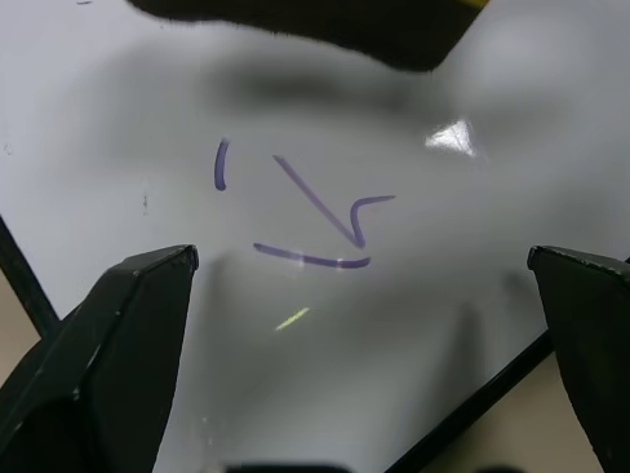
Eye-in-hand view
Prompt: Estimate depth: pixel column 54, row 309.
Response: That's 11.0 cm.

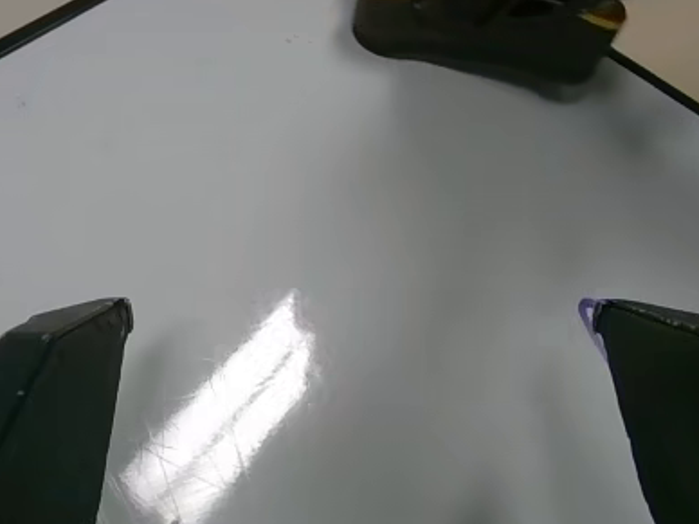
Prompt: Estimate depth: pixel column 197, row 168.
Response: That's 14.9 cm.

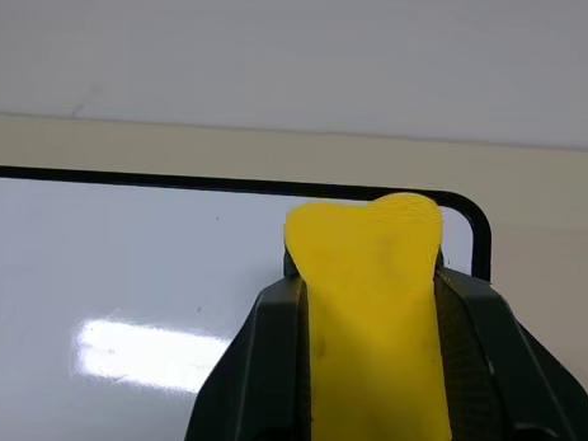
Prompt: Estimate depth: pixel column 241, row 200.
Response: That's 14.4 cm.

